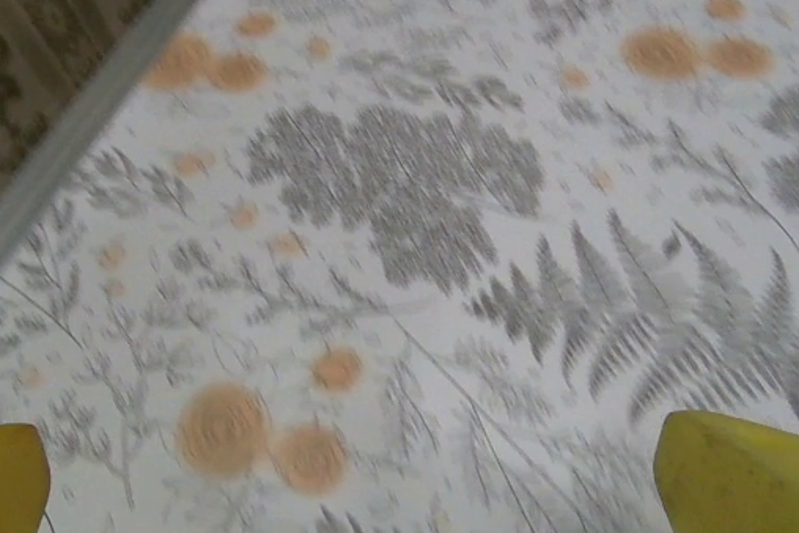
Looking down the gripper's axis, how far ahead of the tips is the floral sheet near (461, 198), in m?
0.214
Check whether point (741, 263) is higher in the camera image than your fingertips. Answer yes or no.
yes
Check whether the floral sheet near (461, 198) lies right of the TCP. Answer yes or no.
yes
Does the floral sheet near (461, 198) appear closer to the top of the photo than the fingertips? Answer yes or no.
yes
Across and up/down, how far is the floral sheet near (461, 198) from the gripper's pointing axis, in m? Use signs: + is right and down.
0.059, 0.051
